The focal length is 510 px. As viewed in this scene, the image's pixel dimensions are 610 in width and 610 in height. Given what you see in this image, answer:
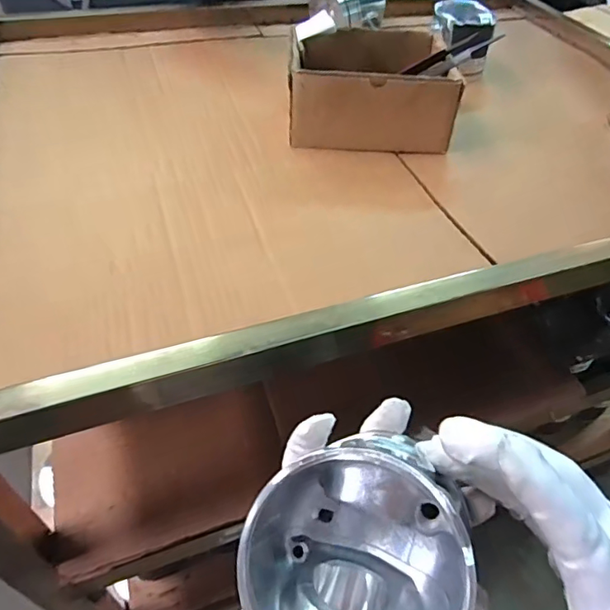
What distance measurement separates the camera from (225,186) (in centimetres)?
56.8

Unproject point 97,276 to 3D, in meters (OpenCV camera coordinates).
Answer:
(-0.181, -0.026, 0.468)

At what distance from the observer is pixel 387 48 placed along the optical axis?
667 mm

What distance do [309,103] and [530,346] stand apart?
0.411m

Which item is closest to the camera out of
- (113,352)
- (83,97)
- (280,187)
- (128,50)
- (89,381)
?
(89,381)

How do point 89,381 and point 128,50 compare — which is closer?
point 89,381

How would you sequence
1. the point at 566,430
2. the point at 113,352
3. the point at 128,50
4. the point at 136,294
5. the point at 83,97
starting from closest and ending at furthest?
1. the point at 113,352
2. the point at 136,294
3. the point at 83,97
4. the point at 128,50
5. the point at 566,430

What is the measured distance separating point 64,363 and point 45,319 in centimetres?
5.1

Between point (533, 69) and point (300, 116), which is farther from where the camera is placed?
point (533, 69)

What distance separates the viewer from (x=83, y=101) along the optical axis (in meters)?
0.697

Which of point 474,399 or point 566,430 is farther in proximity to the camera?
point 566,430

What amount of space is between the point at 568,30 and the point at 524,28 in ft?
0.256

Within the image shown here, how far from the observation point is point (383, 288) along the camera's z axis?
0.463 meters

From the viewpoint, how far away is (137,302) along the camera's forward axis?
0.449 metres

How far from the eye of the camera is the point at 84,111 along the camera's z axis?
680 millimetres

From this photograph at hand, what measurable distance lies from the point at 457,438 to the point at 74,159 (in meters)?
0.550

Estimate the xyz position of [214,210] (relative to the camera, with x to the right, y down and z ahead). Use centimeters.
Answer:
(-9.2, -9.7, 53.5)

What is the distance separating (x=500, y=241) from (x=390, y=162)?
171 mm

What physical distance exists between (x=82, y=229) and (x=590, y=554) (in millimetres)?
486

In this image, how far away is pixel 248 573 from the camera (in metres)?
0.218

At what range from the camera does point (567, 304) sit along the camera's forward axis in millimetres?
718

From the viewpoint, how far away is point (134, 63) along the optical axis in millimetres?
765

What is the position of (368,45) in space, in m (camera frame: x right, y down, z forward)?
(0.085, -0.346, 0.671)
